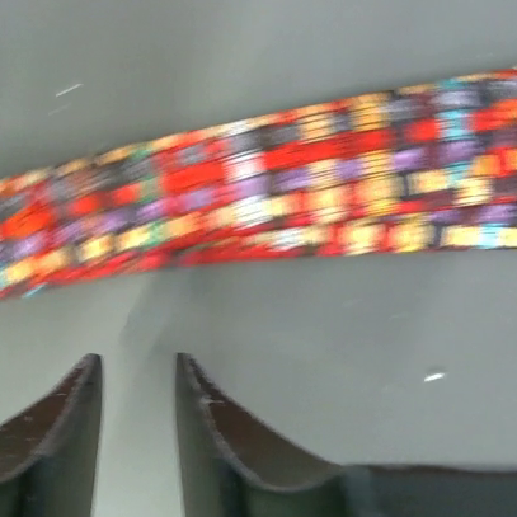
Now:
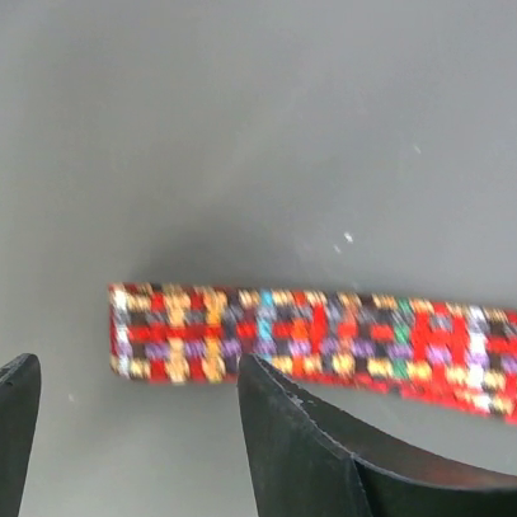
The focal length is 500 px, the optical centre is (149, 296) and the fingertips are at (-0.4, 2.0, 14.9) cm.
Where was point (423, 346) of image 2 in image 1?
[179, 193]
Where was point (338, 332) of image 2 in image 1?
[72, 211]
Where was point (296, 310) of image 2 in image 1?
[11, 202]
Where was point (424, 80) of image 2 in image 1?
out of view
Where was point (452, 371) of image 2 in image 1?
[224, 213]
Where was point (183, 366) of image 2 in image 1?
out of view
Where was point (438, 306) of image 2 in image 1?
[187, 137]
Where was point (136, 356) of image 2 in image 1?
out of view
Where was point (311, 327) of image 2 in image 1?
[35, 215]
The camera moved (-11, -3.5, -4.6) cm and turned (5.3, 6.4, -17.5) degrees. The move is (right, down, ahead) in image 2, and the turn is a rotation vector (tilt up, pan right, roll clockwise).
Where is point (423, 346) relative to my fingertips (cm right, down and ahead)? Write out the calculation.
Match in image 1: (179, 193)
Lens distortion: small
Without the rotation = (179, 193) rotated by (-5.3, -6.4, 17.5) degrees = (146, 245)
Shift in x = 146 − 423 = -277 px
Pixels from centre = 146 − 149 = -3 px
Depth = (focal length × move right − pixels from centre × move ahead) ÷ shift = (500 × (-11) − (-3) × (-4.6)) ÷ (-277) = (-5500 − 13.8) ÷ (-277) = -5513.8 ÷ (-277) = 19.9 cm
Right of the camera = (x − centre x) × depth ÷ focal length = (423 − 149) × 19.9 ÷ 500 = 10.9 cm
Down from the camera = (y − centre y) × depth ÷ focal length = (346 − 296) × 19.9 ÷ 500 = 2.0 cm
Offset = (right, down, depth) − fingertips = (10.9, 2.0, 19.9) − (-0.4, 2.0, 14.9) = (11.3, 0.0, 5.0) cm
Between the fingers? no
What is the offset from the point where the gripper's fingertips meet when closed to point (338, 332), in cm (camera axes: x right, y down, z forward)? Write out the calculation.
Match in image 1: (72, 211)
Lens distortion: small
Without the rotation = (72, 211) rotated by (-5.3, -6.4, 17.5) degrees = (39, 228)
Shift in x = 39 − 338 = -299 px
Pixels from centre = 39 − 149 = -110 px
Depth = (focal length × move right − pixels from centre × move ahead) ÷ shift = (500 × (-11) − (-110) × (-4.6)) ÷ (-299) = (-5500 − 506) ÷ (-299) = -6006 ÷ (-299) = 20.1 cm
Right of the camera = (x − centre x) × depth ÷ focal length = (338 − 149) × 20.1 ÷ 500 = 7.6 cm
Down from the camera = (y − centre y) × depth ÷ focal length = (332 − 296) × 20.1 ÷ 500 = 1.4 cm
Offset = (right, down, depth) − fingertips = (7.6, 1.4, 20.1) − (-0.4, 2.0, 14.9) = (8.0, -0.6, 5.2) cm
Between the fingers? no
